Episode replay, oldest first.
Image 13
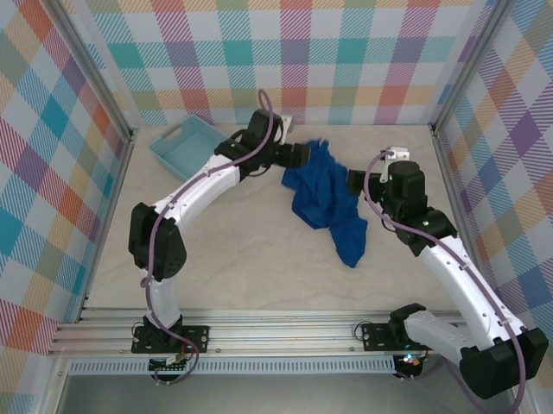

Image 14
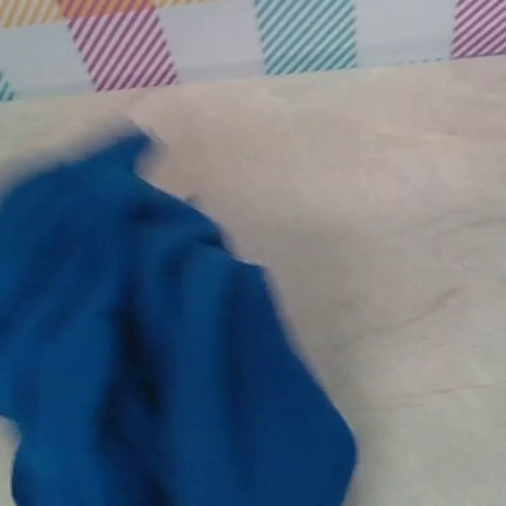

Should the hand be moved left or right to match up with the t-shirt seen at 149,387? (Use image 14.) Left
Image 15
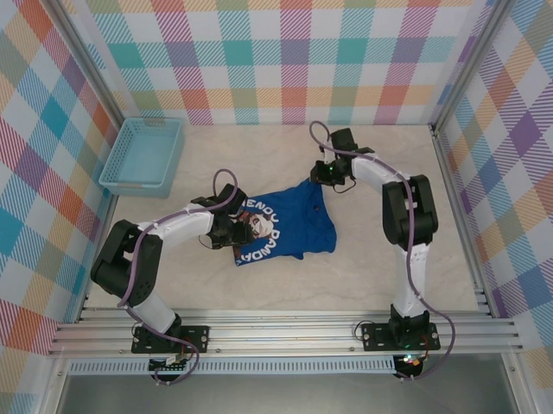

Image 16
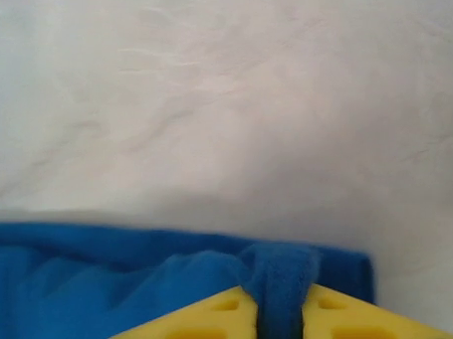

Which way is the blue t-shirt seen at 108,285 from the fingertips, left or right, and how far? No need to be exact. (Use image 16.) Left: 0.07 m
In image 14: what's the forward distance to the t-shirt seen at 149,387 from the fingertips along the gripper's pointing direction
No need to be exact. ~0.15 m
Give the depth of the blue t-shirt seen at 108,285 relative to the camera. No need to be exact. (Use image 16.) ~0.17 m
